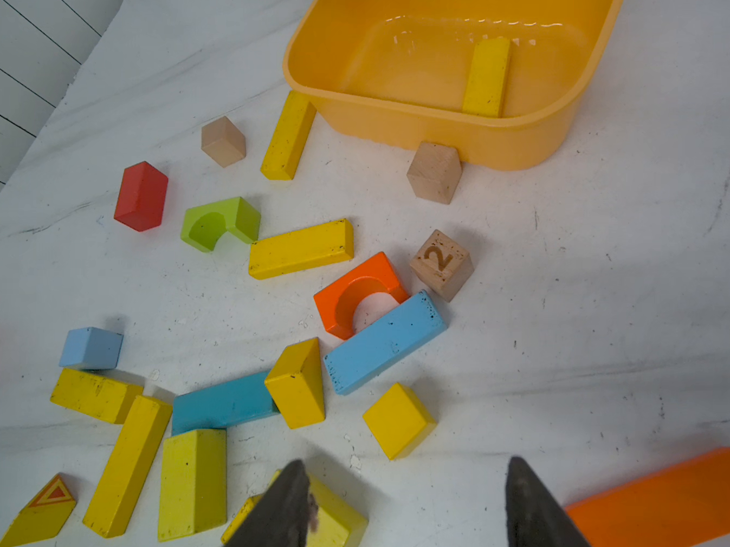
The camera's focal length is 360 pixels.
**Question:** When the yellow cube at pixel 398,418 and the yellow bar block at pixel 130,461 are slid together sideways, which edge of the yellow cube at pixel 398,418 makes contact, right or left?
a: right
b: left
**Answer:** b: left

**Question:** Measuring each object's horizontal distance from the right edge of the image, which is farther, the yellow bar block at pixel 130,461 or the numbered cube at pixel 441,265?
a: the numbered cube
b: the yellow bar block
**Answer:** b: the yellow bar block

